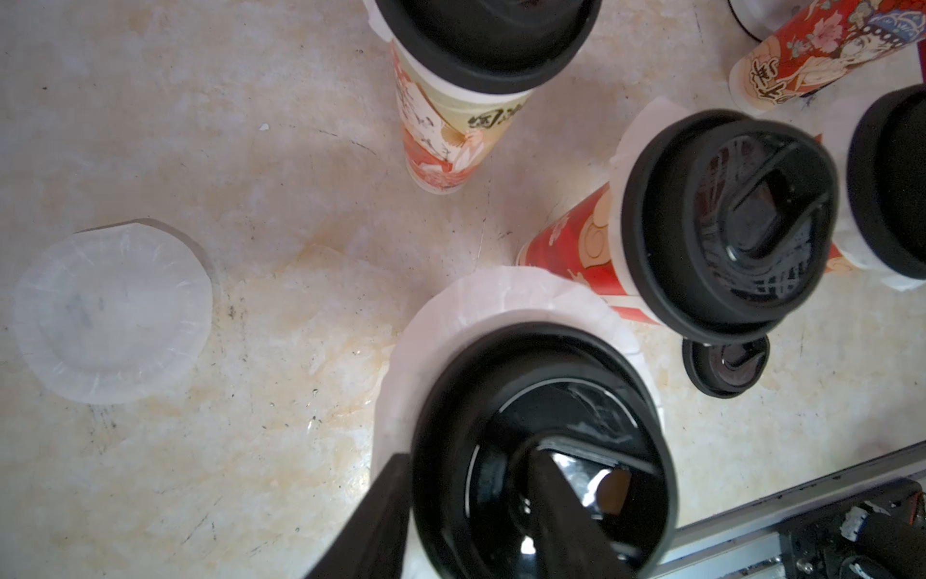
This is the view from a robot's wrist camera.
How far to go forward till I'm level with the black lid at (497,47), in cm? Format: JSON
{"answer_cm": 6.9}
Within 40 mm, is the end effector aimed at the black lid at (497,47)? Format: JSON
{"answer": false}
